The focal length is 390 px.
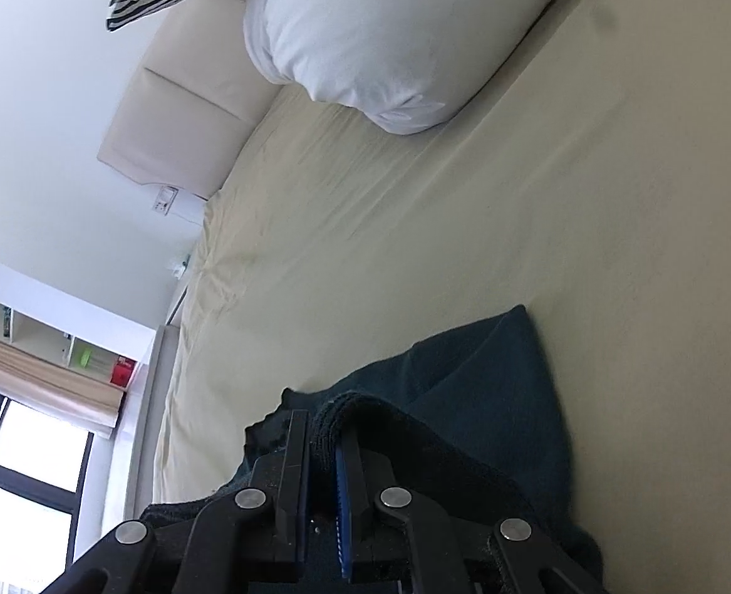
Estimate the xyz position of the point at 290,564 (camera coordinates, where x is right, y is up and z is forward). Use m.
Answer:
(-0.013, -0.050, 0.060)

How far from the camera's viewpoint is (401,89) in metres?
0.340

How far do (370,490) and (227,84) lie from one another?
1.714 metres

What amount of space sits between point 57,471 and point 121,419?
65.7 centimetres

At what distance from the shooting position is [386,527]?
0.232 ft

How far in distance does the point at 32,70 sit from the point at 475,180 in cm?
225.9

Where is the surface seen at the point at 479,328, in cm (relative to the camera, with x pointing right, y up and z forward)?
(8.1, -2.1, 26.8)

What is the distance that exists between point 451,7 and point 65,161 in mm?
2204

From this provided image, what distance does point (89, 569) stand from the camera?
0.142 feet

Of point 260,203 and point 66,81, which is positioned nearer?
point 260,203

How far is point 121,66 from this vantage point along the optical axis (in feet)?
4.459

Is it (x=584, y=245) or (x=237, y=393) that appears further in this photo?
(x=237, y=393)

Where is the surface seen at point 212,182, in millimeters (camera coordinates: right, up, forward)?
(-744, 579, 1766)

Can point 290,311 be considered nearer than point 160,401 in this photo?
Yes

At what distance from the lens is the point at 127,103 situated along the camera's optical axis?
1.408m

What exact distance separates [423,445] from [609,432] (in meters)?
0.116

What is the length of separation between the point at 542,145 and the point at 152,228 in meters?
2.254

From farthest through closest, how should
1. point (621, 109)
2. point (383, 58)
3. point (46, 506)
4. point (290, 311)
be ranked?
point (46, 506)
point (290, 311)
point (383, 58)
point (621, 109)

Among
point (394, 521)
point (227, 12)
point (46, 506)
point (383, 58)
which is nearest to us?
point (394, 521)

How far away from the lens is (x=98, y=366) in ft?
7.069

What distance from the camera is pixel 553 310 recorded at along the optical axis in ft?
0.744

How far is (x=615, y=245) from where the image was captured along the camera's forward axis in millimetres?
204

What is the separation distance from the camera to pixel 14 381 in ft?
5.570
